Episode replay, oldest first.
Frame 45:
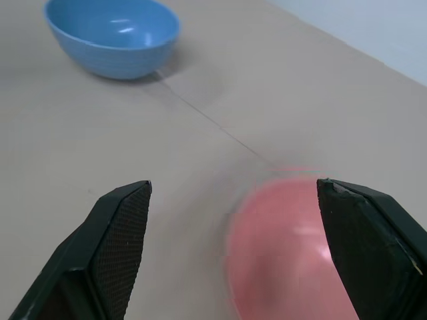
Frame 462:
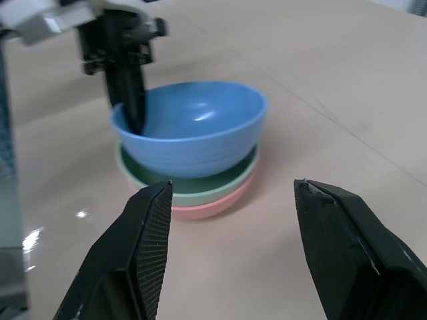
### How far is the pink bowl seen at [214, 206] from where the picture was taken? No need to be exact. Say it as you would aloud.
Twenty-two centimetres.

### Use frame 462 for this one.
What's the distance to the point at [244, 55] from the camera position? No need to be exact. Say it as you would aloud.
Forty-seven centimetres.

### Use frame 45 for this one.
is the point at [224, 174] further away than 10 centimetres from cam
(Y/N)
Y.

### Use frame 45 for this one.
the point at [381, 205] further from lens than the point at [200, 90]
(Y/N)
N.

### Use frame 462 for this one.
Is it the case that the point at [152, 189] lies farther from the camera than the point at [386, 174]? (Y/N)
N.

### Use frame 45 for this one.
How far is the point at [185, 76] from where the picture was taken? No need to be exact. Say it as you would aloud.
Thirty-three centimetres.

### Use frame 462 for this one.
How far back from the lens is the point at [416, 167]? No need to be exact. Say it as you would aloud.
Twenty-nine centimetres.

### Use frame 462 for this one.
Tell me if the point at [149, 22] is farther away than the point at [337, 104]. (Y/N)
N.

